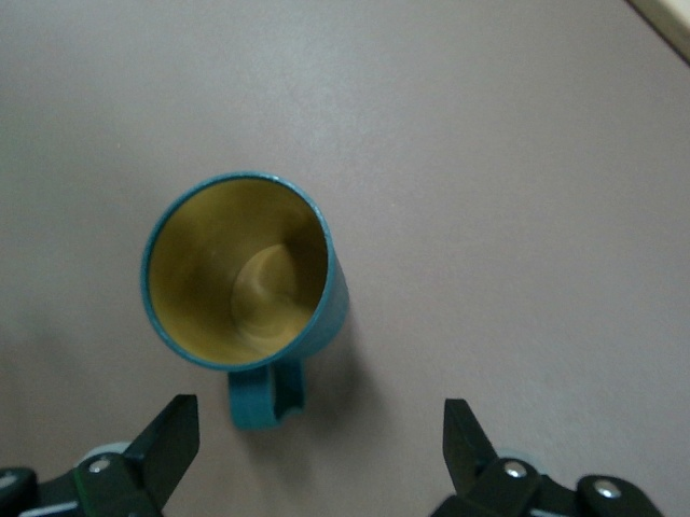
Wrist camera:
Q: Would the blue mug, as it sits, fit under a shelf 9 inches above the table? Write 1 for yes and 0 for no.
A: 1
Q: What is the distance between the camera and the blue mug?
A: 10.3 inches
